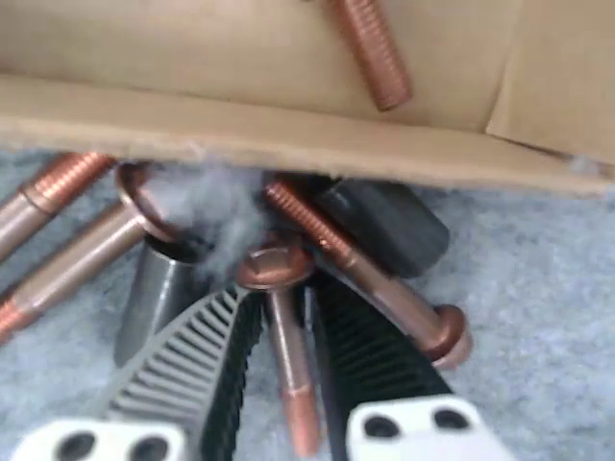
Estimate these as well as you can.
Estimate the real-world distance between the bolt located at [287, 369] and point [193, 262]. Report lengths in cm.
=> Somewhere around 3.7 cm.
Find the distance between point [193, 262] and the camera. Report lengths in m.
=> 0.104 m from the camera.
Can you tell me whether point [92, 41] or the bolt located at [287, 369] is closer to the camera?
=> Point [92, 41] sits closer.
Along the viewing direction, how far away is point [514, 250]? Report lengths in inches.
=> Roughly 4.8 in from the viewpoint.
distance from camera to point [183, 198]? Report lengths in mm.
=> Close to 101 mm.
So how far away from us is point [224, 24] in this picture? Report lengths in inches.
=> 3.7 in, roughly.
